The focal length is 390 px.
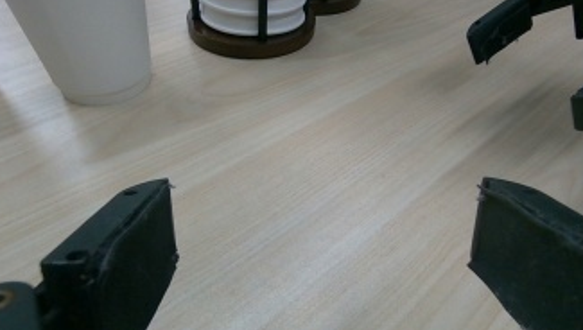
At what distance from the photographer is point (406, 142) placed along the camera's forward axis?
237mm

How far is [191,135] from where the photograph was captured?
9.13 inches

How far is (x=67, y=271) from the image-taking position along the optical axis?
6.2 cm

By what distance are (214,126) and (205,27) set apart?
0.362 ft

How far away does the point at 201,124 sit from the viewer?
0.787 ft

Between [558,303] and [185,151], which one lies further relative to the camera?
[185,151]

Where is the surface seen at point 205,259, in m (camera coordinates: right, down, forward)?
(-0.038, 0.041, 0.170)

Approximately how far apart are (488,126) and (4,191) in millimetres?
281

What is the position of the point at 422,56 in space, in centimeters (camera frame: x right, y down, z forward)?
(10.7, -8.9, 32.0)

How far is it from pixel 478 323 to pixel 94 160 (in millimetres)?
202

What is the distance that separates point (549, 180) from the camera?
0.219 metres

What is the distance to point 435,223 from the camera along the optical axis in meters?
0.192

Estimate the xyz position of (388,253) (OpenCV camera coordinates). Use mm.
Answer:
(44, 41, 177)

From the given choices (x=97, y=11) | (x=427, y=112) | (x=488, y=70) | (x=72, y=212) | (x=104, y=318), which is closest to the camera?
(x=104, y=318)

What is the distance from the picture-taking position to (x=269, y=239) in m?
0.180

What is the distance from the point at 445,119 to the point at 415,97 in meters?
0.028

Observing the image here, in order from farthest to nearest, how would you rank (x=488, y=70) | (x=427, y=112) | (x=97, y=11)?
1. (x=488, y=70)
2. (x=427, y=112)
3. (x=97, y=11)

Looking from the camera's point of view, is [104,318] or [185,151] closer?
[104,318]

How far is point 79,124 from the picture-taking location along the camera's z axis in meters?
0.234

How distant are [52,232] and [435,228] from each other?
0.179m

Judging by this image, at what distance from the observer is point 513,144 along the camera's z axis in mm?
241

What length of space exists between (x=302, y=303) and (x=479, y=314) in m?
0.073
